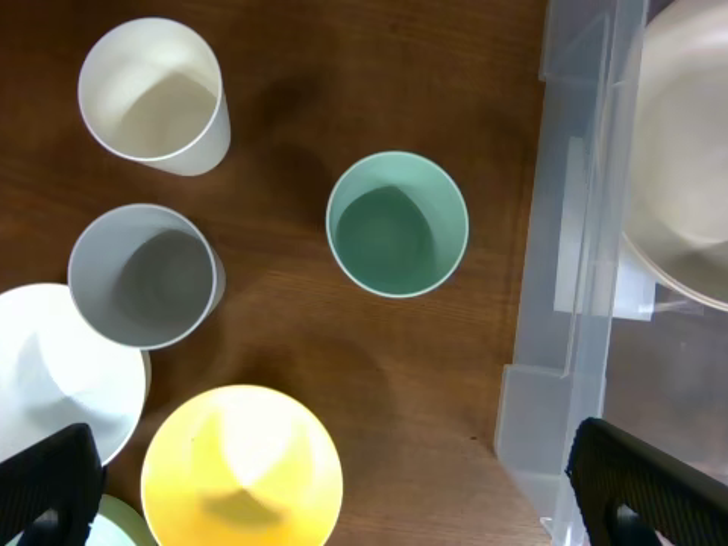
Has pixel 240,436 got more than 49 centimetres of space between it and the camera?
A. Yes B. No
B
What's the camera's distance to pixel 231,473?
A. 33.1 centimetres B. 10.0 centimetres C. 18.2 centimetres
A
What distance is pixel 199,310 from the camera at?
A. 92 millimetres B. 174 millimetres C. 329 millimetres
C
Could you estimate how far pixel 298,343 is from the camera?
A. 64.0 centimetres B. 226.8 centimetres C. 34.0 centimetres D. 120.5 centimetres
C
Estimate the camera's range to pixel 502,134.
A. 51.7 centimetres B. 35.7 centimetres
B
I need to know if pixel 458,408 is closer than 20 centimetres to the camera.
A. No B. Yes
A
